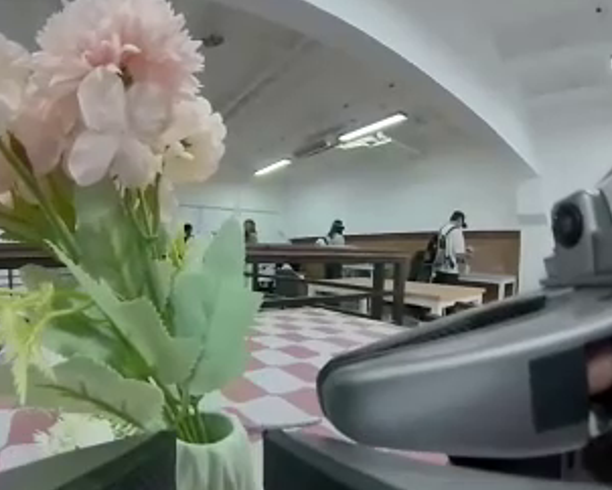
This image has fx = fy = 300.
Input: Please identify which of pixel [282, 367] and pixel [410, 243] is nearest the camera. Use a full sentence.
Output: Of pixel [282, 367] and pixel [410, 243], the one in front from the camera's view is pixel [282, 367].
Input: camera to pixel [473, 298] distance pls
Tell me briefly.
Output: The camera sees pixel [473, 298] at a depth of 220 centimetres.
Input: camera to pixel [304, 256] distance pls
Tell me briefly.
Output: The depth of pixel [304, 256] is 128 centimetres.
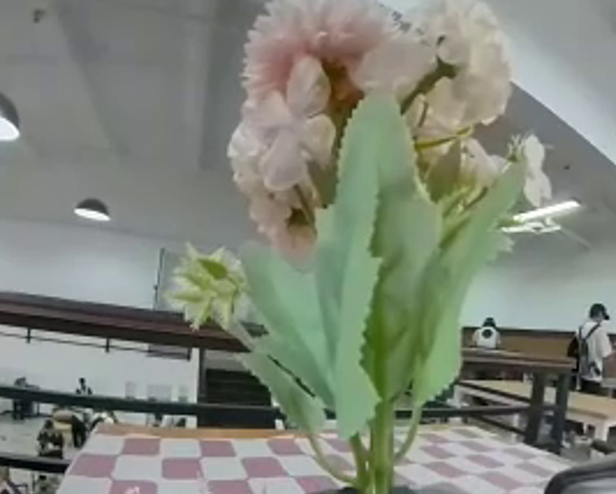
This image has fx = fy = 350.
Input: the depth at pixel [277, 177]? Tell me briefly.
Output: Pixel [277, 177] sits 12 centimetres from the camera.
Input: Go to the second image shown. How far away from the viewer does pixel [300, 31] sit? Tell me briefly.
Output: The camera is separated from pixel [300, 31] by 12 centimetres.
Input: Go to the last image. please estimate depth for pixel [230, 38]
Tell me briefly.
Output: Pixel [230, 38] is at a depth of 323 centimetres.
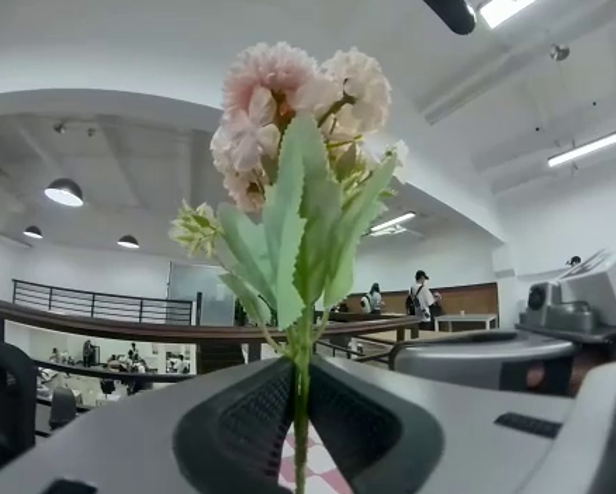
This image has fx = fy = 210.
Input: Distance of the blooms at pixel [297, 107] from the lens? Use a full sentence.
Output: The distance from the camera to the blooms at pixel [297, 107] is 11 centimetres.
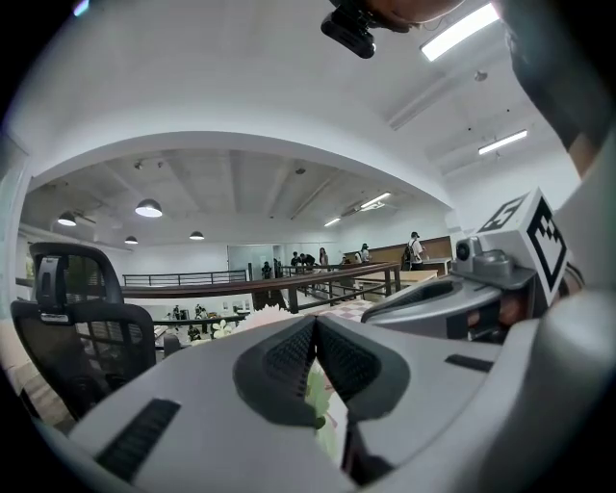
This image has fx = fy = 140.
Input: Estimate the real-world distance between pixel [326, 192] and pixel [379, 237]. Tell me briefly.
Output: Between pixel [326, 192] and pixel [379, 237], the distance is 276 centimetres.
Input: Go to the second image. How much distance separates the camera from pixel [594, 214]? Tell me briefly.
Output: Looking through the camera, pixel [594, 214] is about 416 centimetres away.
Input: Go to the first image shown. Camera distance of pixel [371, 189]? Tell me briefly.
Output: Pixel [371, 189] has a depth from the camera of 590 centimetres.
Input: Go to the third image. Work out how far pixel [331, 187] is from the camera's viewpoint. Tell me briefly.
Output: The camera's distance to pixel [331, 187] comes out to 10 centimetres.
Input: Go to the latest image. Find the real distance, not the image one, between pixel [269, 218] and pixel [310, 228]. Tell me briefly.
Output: The distance of pixel [269, 218] from pixel [310, 228] is about 191 centimetres.
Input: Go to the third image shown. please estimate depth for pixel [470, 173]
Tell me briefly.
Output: Along the camera's viewing axis, pixel [470, 173] is 297 centimetres out.
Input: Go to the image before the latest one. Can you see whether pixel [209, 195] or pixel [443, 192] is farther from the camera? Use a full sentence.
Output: Of pixel [209, 195] and pixel [443, 192], the camera is farther from pixel [209, 195].
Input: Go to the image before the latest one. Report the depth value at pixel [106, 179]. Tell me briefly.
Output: Looking through the camera, pixel [106, 179] is about 318 centimetres away.
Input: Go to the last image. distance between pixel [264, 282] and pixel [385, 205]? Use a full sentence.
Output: Taking depth into account, pixel [264, 282] and pixel [385, 205] are 499 centimetres apart.
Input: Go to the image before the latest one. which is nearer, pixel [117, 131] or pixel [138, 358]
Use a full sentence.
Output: Between pixel [117, 131] and pixel [138, 358], the one more in the foreground is pixel [117, 131].
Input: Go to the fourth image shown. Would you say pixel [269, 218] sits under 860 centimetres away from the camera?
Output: yes
